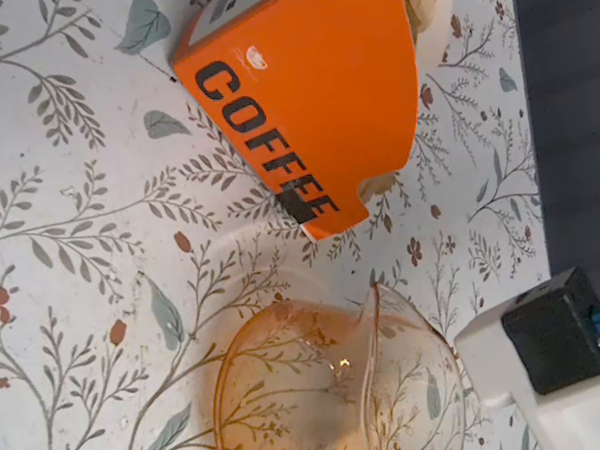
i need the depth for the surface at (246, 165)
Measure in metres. 0.324 m
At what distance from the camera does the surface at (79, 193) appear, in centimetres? 25.9 cm
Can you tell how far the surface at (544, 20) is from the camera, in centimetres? 64.0 cm
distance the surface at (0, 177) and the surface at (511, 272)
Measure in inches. 15.5 in
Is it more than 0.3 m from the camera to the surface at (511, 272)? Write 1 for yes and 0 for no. 1
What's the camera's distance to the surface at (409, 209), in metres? 0.418 m
